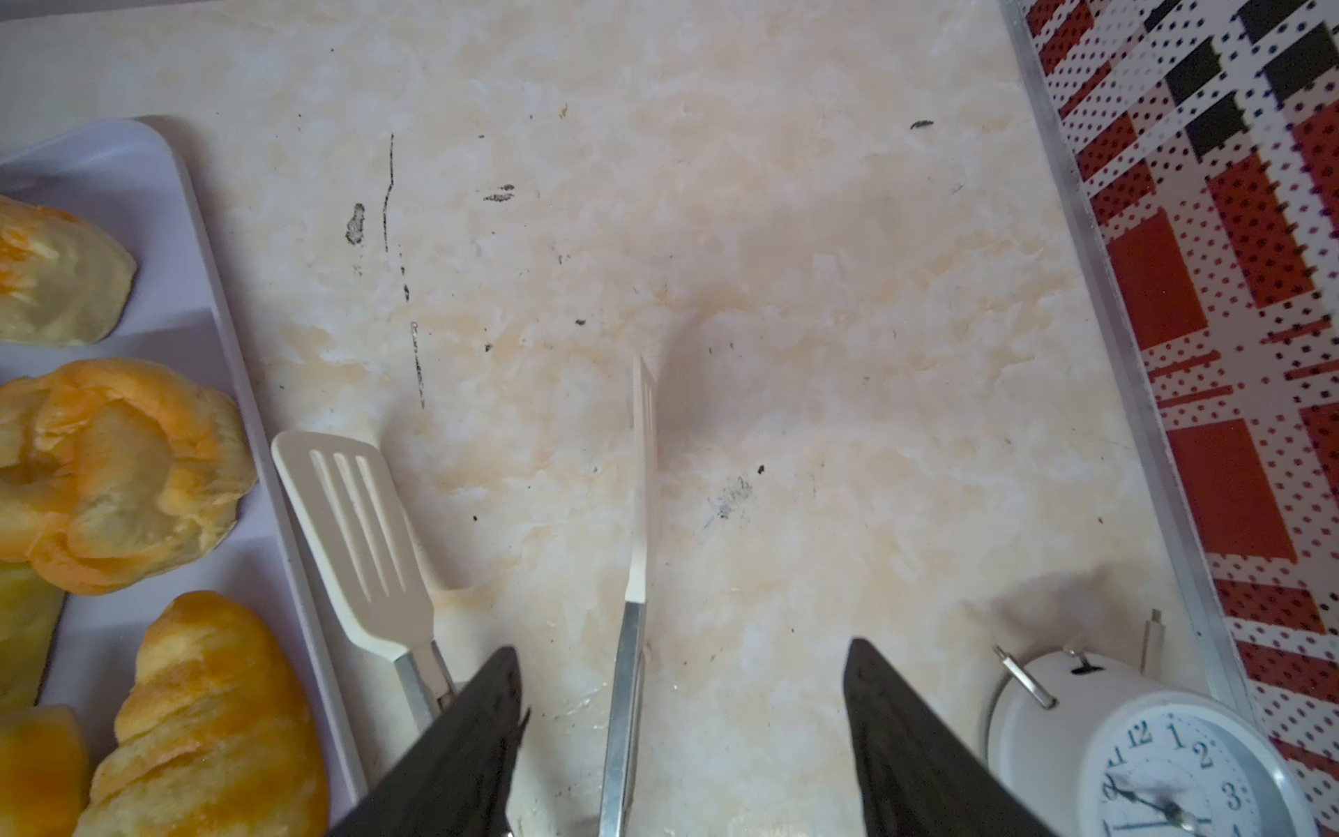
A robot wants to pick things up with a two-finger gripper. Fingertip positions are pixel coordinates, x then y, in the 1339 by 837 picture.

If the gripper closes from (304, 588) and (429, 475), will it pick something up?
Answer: Yes

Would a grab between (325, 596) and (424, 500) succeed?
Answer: Yes

